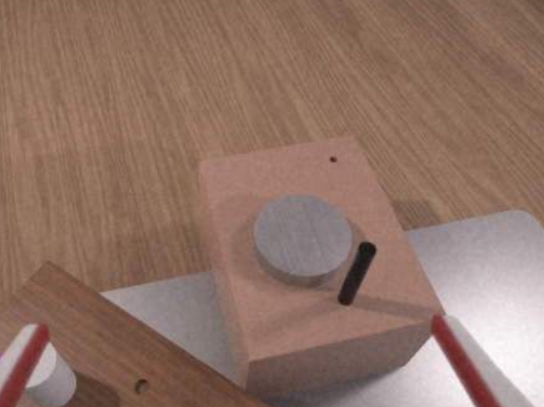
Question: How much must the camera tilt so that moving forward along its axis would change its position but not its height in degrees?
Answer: About 53°.

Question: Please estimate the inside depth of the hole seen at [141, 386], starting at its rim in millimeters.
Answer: About 3 millimeters.

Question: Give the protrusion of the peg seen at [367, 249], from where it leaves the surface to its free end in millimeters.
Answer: About 49 millimeters.

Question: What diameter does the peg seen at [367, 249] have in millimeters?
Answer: About 8 millimeters.

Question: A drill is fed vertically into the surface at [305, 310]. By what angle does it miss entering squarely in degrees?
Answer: About 0°.

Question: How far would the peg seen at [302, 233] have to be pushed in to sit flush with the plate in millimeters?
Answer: About 12 millimeters.

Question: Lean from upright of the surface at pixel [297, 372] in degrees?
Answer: About 0°.

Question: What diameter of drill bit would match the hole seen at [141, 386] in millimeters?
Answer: About 8 millimeters.

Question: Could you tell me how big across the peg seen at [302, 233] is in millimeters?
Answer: About 52 millimeters.

